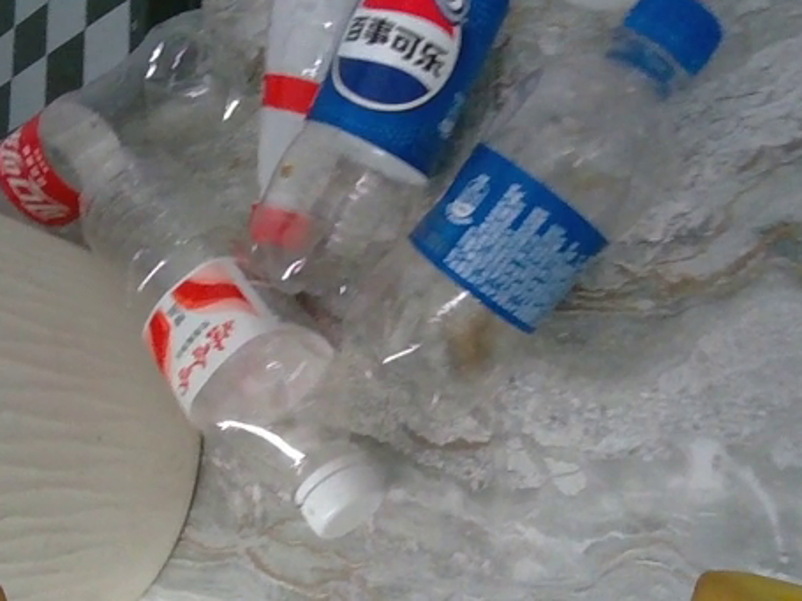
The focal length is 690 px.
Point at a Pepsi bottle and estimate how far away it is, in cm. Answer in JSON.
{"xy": [418, 34], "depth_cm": 25.5}
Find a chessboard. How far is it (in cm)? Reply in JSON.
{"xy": [43, 7], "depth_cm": 44.7}
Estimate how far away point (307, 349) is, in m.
0.282
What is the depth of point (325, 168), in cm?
27.2
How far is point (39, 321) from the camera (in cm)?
29.2
